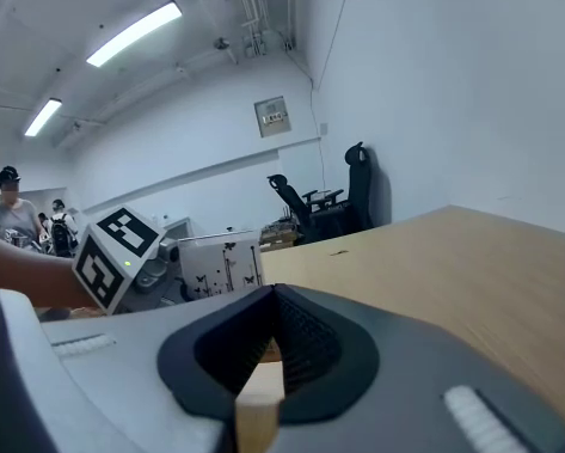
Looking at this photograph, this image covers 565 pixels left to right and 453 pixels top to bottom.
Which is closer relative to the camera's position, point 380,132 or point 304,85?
point 380,132

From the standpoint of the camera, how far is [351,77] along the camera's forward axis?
3.490 feet

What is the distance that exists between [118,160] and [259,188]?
2.85 metres

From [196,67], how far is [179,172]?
68.17 inches

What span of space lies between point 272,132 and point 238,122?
21.73 inches

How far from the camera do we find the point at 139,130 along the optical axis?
2.40m

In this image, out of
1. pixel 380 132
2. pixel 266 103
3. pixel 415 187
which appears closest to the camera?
pixel 415 187

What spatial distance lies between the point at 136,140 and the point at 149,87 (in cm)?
96.4

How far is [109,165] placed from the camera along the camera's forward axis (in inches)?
102.65

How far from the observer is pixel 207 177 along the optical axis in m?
2.69

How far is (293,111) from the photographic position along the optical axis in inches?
89.93

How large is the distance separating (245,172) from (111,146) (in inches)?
112.69

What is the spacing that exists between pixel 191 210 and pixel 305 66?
296.3 cm

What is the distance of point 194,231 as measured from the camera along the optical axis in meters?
3.00

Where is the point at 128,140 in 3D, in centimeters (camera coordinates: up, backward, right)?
(148.8, -245.2, -284.9)

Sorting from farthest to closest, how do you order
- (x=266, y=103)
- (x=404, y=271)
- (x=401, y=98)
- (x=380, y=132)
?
(x=266, y=103)
(x=380, y=132)
(x=401, y=98)
(x=404, y=271)

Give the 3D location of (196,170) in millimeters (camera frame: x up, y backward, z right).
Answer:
(869, -2611, -1374)

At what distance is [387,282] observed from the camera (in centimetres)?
36.9

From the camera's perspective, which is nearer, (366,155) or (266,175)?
(366,155)

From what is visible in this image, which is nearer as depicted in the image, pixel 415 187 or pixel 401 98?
pixel 401 98

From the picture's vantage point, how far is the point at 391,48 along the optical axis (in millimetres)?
566

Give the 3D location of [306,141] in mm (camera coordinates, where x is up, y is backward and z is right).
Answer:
(1214, -2410, 353)

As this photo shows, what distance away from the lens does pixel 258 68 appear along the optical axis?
209.1 cm
